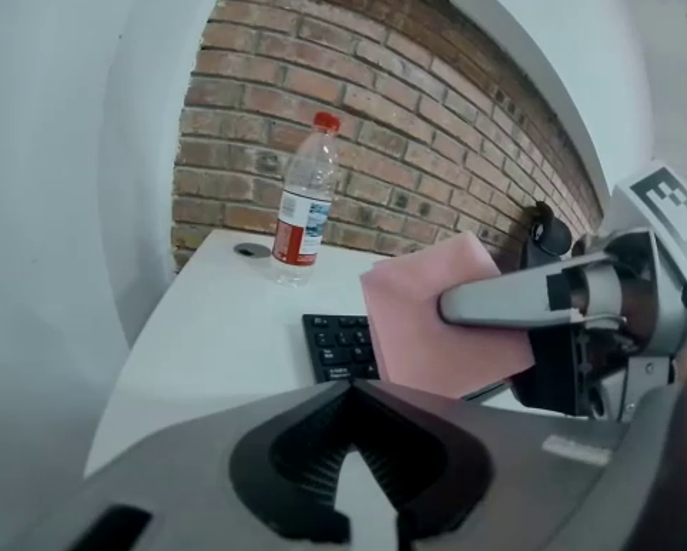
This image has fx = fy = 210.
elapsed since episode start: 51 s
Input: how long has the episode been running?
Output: It's been running for 51 s.
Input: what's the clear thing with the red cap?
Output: a plastic bottle
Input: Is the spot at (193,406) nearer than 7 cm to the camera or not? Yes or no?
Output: no
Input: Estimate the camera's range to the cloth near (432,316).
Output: 13.8 cm
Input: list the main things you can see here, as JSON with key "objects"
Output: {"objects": ["plastic bottle", "keyboard", "pink cloth or sheet", "white desk", "brick wall", "robot gripper", "second robot arm"]}
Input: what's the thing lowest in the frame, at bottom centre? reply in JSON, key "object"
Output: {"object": "robot gripper"}
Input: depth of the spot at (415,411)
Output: 7.2 cm
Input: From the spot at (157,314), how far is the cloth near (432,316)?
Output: 25.4 cm
